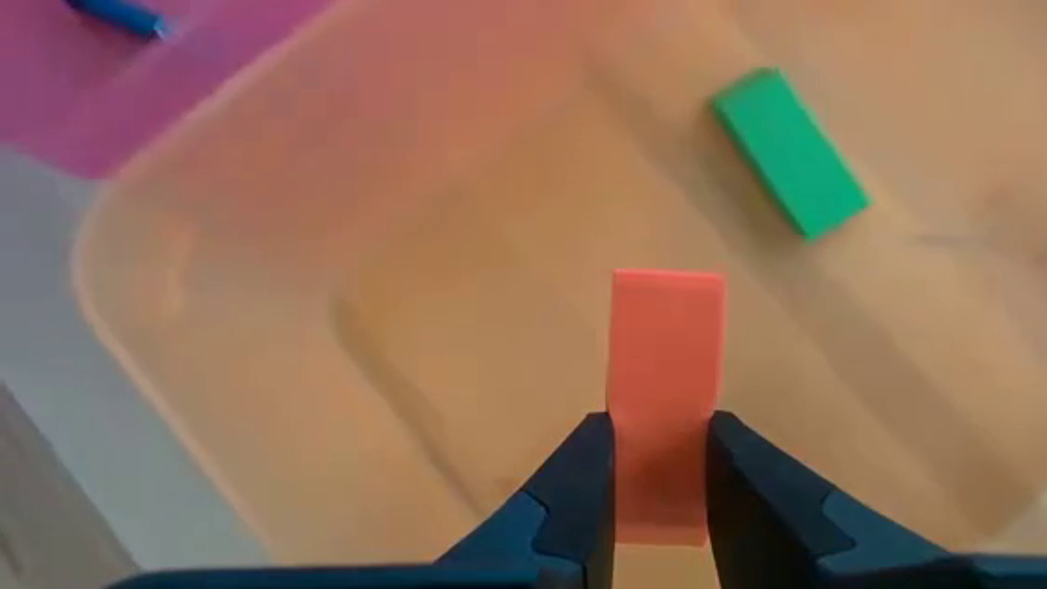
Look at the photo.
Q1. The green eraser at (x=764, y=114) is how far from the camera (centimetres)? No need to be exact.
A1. 16 centimetres, roughly.

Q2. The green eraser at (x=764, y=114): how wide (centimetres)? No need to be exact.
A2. Maybe 2 centimetres.

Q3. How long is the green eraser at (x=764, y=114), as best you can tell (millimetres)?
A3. Approximately 47 millimetres.

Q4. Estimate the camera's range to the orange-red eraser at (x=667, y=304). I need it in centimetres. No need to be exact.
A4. It's 10 centimetres away.

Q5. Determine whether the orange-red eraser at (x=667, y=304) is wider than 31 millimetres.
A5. no

